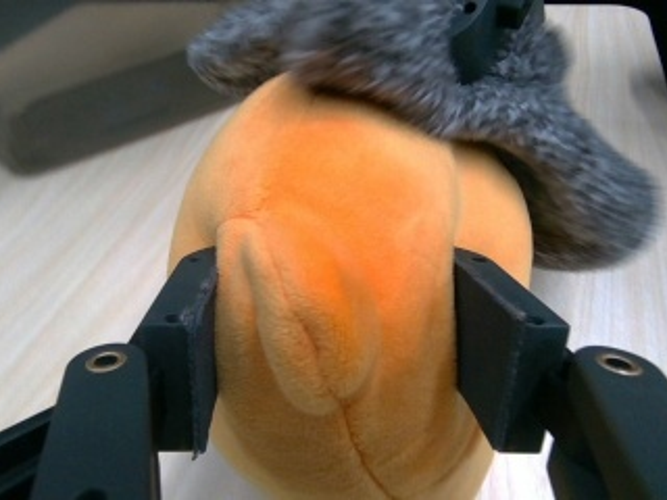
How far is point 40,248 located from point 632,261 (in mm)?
305

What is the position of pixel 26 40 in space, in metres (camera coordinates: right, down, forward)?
(-0.172, -0.118, 0.235)

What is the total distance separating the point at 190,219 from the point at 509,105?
0.257ft

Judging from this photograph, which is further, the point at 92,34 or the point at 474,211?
the point at 92,34

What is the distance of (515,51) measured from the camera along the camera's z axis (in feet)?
0.382

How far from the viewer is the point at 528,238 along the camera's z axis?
11.2 cm

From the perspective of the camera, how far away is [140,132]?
1.013 feet

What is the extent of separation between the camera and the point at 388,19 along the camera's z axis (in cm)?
8.7

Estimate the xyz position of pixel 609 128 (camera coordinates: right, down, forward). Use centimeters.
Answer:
(16.3, -7.3, 28.4)

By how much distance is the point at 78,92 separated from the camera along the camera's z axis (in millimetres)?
269

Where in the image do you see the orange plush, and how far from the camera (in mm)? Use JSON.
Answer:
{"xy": [340, 313], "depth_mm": 77}

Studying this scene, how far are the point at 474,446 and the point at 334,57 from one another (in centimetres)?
8.4

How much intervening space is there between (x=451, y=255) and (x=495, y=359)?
0.075 ft

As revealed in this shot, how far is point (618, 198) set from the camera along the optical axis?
13.3 centimetres

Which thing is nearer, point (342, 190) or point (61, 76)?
point (342, 190)

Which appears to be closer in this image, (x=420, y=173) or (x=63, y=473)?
(x=63, y=473)

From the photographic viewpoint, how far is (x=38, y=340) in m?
0.203

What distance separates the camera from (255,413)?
0.270 ft
